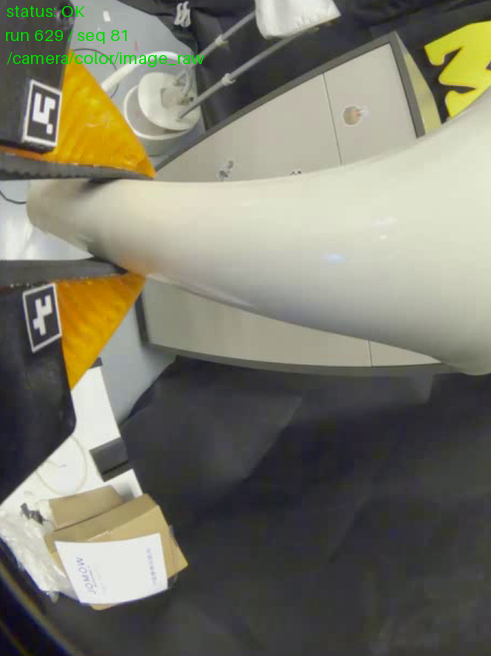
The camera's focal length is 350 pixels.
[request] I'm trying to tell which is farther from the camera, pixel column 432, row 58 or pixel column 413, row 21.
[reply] Pixel column 432, row 58.
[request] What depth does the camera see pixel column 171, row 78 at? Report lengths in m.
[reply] About 0.983 metres.
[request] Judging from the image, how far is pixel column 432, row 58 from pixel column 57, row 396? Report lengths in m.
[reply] About 1.091 metres.
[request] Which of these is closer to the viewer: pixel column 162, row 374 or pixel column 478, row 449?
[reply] Pixel column 478, row 449.
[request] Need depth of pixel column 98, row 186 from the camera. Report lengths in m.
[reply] About 0.106 metres.
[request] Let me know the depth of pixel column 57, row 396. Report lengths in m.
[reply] About 0.075 metres.
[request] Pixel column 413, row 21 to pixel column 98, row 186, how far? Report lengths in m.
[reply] About 0.667 metres.
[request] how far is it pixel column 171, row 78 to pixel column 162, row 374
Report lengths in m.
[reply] About 1.048 metres.
